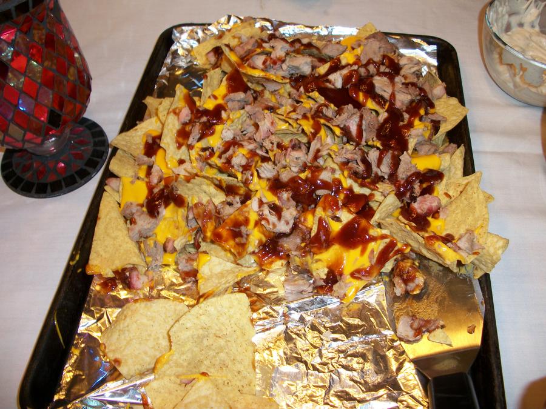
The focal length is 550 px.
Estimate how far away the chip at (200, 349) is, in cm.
40.2
